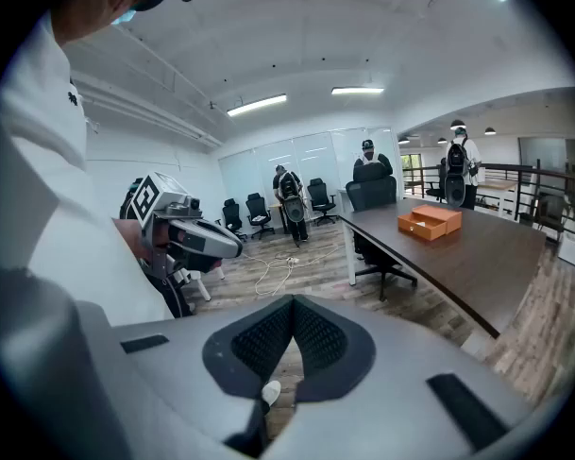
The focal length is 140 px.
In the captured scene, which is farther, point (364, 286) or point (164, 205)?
point (364, 286)

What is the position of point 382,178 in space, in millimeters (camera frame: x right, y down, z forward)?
(975, -531, 1246)

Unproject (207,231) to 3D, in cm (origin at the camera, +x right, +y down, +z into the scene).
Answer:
(-11.0, 0.3, 18.2)

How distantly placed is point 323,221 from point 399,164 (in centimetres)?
301.2

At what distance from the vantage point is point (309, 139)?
3473 mm

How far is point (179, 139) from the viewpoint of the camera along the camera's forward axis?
2508mm

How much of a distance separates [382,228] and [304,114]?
4.011 metres

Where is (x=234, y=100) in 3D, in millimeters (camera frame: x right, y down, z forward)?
(-1178, -2832, 2379)

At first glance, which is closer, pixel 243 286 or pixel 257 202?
pixel 243 286

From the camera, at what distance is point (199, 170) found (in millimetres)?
3154

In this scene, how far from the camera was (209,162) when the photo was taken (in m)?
3.516

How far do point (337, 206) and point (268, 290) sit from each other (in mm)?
3107

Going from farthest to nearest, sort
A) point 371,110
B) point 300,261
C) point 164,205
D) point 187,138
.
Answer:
point 371,110 → point 187,138 → point 300,261 → point 164,205

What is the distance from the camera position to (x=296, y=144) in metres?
3.529

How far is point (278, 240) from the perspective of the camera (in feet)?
10.670

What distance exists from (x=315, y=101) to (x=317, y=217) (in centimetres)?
331.2

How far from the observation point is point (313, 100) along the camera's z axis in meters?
3.083

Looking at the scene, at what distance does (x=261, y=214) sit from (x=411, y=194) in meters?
4.622

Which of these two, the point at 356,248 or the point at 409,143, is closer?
the point at 356,248

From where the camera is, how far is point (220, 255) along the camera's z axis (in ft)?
0.595

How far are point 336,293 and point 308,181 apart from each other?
3.151m

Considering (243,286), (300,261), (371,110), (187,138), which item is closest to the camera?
(243,286)

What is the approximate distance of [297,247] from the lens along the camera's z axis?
2627 mm
